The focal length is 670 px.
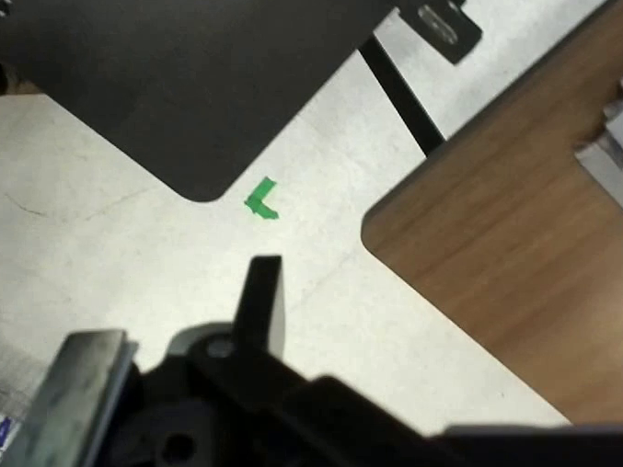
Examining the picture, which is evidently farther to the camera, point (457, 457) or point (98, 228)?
point (98, 228)

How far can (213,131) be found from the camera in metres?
0.336

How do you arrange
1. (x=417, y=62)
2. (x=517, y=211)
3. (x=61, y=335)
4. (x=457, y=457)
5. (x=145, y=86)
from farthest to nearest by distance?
(x=61, y=335) > (x=417, y=62) > (x=517, y=211) > (x=145, y=86) > (x=457, y=457)

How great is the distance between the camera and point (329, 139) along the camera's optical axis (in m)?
1.144

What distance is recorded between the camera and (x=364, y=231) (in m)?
0.436

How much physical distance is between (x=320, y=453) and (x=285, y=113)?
26.0cm

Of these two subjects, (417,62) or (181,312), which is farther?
(181,312)

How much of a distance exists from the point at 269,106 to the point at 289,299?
3.335ft

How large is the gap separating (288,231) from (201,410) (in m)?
1.134

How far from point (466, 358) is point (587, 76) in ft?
3.480

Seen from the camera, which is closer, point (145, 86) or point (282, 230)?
point (145, 86)

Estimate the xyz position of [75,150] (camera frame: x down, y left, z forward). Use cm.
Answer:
(-14.7, 41.1, 120.7)

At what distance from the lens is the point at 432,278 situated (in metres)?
0.447

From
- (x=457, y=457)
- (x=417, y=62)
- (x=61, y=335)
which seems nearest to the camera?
(x=457, y=457)

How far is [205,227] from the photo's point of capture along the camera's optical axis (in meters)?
1.259

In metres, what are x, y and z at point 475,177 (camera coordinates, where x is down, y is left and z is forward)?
(-0.034, -0.101, 0.408)

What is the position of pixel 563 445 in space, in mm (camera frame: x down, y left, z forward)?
(29, -35, 92)

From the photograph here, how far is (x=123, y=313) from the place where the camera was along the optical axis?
54.27 inches

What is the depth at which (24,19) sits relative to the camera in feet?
1.030

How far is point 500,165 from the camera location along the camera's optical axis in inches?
15.84

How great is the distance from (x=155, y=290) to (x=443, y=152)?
1022 millimetres

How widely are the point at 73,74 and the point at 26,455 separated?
10.49 inches

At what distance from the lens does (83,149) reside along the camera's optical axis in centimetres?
120.4
